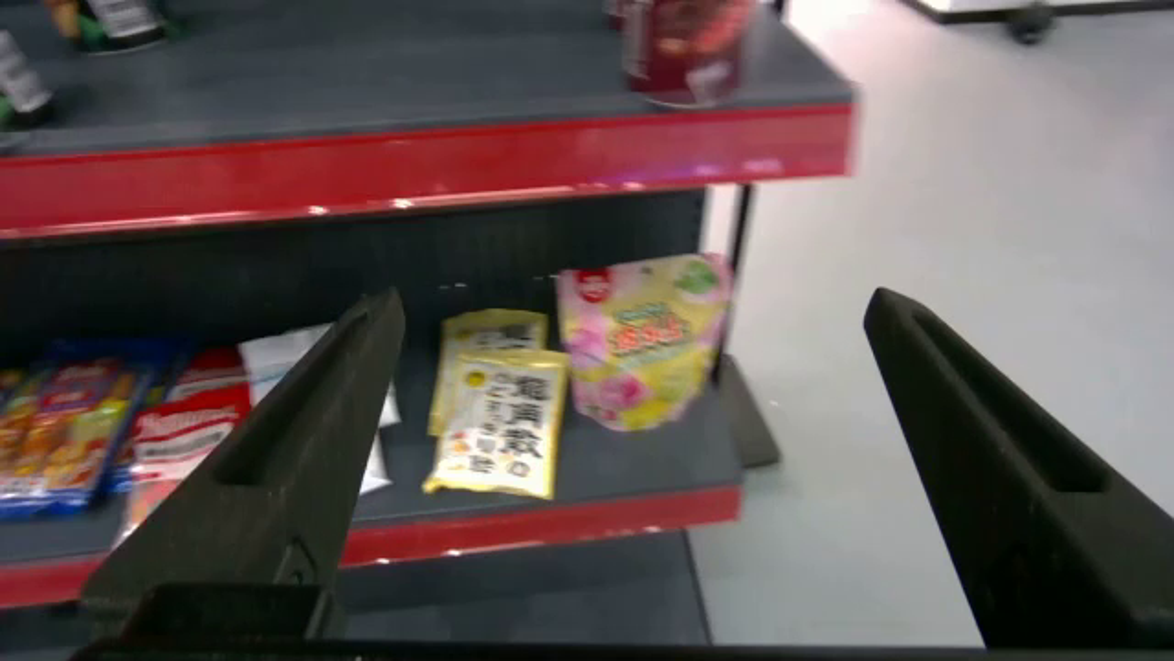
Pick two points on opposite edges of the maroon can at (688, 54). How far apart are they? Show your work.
True span: about 6.2 cm
Endpoints: (624, 54), (742, 54)
Span in the image = 742 - 624 = 118 px
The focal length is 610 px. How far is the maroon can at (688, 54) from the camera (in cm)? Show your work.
Depth = focal length * true span / span in the image = 610 * 6.2 / 118 = 32.1 cm
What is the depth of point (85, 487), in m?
0.620
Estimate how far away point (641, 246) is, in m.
0.777
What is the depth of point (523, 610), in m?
0.954
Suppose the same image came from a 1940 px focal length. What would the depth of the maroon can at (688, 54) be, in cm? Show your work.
Depth = focal length * true span / span in the image = 1940 * 6.2 / 118 = 101.9 cm
